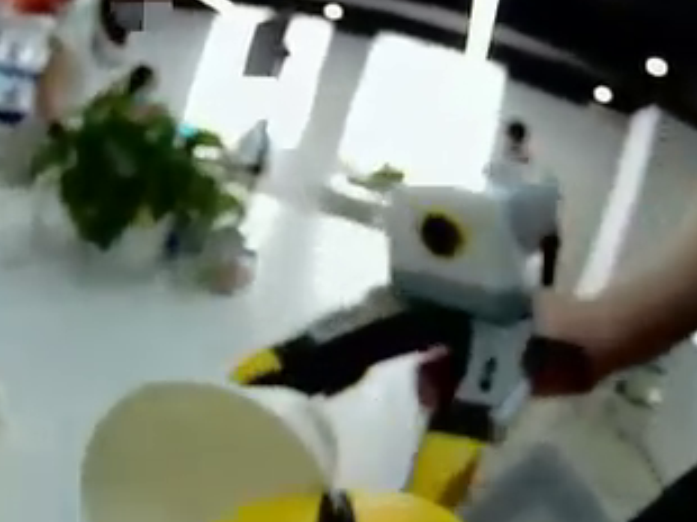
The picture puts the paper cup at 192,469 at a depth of 0.105 m.
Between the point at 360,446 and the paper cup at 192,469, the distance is 0.456 m.
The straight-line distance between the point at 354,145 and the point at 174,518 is 5.307 m.
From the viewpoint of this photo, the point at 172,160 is 0.723 m away.
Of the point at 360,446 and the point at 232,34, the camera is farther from the point at 232,34.
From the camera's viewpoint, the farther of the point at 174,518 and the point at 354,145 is the point at 354,145.
